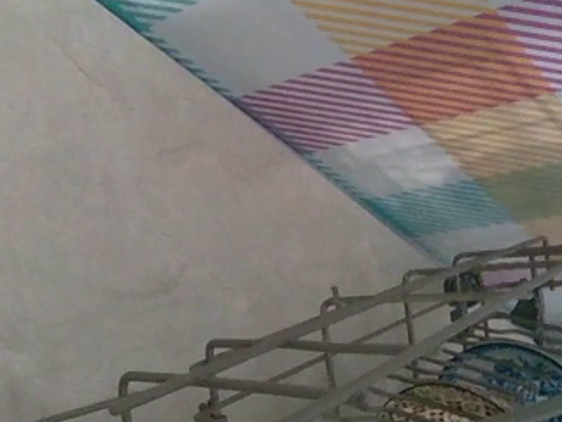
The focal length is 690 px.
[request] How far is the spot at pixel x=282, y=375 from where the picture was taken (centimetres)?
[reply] Around 44.9 cm.
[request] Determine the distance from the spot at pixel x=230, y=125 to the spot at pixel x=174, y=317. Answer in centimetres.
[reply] I get 13.5 cm.
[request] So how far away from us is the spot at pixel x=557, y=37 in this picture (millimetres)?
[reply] 393 mm or so.
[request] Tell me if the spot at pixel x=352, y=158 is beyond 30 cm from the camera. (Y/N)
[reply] Y
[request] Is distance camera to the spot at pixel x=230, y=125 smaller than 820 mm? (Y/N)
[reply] Y
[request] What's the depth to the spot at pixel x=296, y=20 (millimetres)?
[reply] Its depth is about 400 mm.
